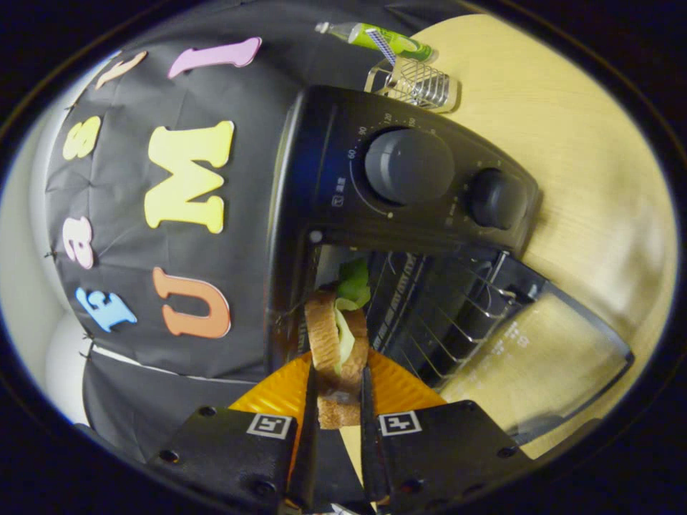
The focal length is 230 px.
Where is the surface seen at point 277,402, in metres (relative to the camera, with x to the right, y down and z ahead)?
(-0.028, 0.070, 0.076)

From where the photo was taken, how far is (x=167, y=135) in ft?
1.354

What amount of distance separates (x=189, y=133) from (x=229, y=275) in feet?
1.625

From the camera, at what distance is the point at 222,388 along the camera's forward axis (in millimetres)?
703

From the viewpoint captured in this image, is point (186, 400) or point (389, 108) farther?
point (186, 400)

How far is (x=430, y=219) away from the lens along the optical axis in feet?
0.363

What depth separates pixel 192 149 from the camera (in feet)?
1.490

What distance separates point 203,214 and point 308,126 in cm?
58.6

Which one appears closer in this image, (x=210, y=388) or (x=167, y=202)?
(x=167, y=202)

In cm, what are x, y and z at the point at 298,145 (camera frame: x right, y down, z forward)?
(-1.8, -5.2, 8.1)

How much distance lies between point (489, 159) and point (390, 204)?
0.073 m

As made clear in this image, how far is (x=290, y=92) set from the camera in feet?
1.414

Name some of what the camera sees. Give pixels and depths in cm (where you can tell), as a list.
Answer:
- small wire basket [415,83]
- green tube [382,40]
- toaster oven [376,179]: 9.2 cm
- sandwich [338,342]
- wire rack [439,315]
- wooden table [590,179]

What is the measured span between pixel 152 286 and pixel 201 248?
27.5 cm

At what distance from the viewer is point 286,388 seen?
89mm

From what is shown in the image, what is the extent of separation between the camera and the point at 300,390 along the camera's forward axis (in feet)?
0.290

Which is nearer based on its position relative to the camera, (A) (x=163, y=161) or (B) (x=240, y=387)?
(A) (x=163, y=161)

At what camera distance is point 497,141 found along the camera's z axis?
6.45 inches
